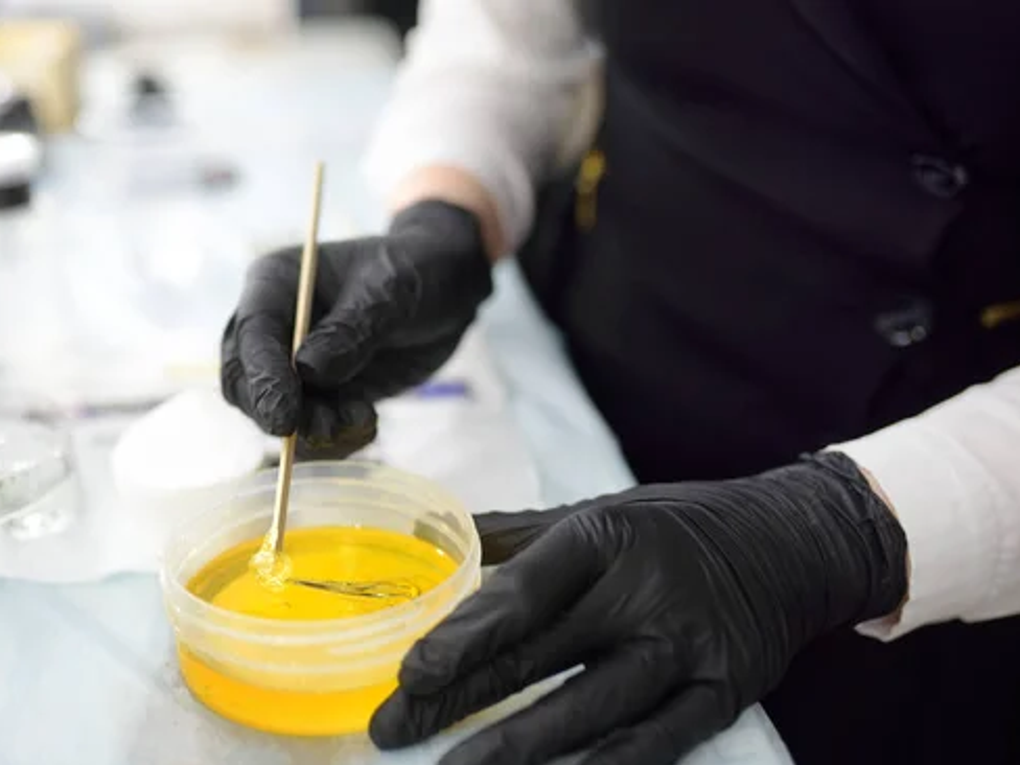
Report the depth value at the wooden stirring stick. About 68.1cm from the camera.
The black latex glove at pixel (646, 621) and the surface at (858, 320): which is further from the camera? My answer is the surface at (858, 320).
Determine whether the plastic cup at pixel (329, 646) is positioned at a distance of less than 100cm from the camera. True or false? True.
